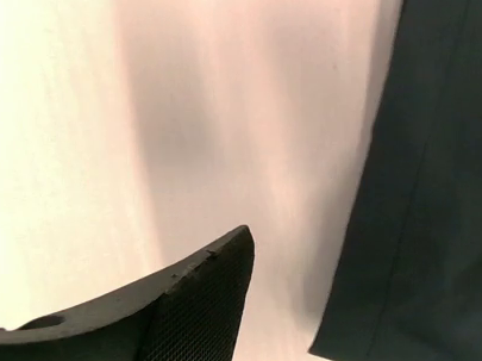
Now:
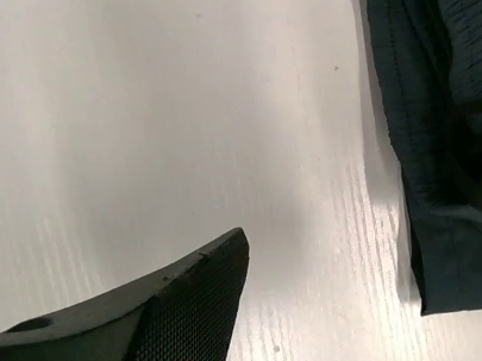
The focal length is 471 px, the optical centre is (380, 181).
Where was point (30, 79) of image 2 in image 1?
hidden
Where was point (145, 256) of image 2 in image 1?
out of view
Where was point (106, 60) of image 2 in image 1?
hidden
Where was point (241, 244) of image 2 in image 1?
on the gripper
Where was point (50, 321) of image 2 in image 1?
on the gripper
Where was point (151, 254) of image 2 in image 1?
out of view
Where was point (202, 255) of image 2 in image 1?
on the gripper
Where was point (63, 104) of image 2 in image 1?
out of view
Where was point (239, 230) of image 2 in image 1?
on the gripper
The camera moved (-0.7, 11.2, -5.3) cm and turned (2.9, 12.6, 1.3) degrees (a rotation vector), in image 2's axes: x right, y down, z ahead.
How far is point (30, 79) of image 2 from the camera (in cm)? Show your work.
Match in image 1: hidden, so can't triangulate
Depth ≈ 19.2 cm
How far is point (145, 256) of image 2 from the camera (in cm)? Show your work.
Match in image 1: out of view, so can't triangulate
Depth ≈ 20.7 cm
